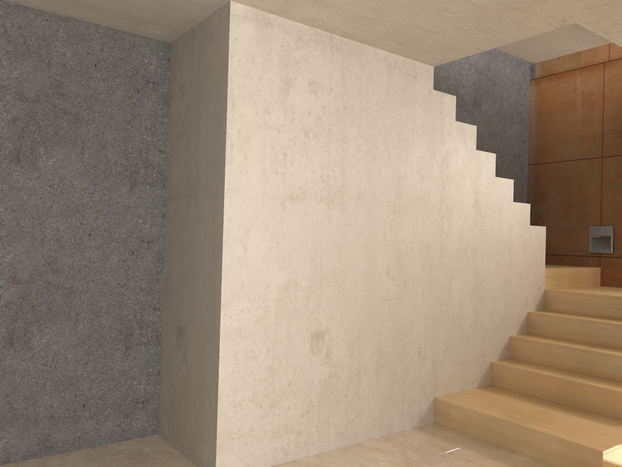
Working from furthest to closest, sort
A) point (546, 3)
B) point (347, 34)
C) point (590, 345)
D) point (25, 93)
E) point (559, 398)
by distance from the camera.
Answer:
point (590, 345) → point (559, 398) → point (347, 34) → point (25, 93) → point (546, 3)

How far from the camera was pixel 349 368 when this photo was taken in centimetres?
332

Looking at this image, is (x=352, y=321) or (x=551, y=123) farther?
(x=551, y=123)

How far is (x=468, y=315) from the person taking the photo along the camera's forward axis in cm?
403

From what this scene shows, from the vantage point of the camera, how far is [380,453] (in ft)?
10.5

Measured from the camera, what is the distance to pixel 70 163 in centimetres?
310

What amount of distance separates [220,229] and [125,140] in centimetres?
97

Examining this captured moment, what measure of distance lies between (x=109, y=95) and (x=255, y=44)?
982mm

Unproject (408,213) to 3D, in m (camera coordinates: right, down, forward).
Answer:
(0.66, -0.14, 3.63)

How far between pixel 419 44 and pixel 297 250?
1505 millimetres

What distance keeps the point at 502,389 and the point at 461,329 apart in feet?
1.89

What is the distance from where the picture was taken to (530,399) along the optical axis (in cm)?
383

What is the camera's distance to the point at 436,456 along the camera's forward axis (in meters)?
3.19

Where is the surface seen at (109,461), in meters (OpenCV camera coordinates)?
(-1.12, 1.26, 2.99)

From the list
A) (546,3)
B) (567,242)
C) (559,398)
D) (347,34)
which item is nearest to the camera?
(546,3)

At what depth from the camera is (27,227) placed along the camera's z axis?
297cm

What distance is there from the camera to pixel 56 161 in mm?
3057

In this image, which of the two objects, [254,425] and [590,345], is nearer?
[254,425]

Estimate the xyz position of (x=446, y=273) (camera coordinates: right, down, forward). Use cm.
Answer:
(97, 29, 387)

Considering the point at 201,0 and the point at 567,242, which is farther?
the point at 567,242

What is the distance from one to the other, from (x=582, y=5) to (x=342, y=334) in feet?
7.25

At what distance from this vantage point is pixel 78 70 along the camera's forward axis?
312cm

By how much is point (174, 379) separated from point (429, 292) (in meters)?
1.79
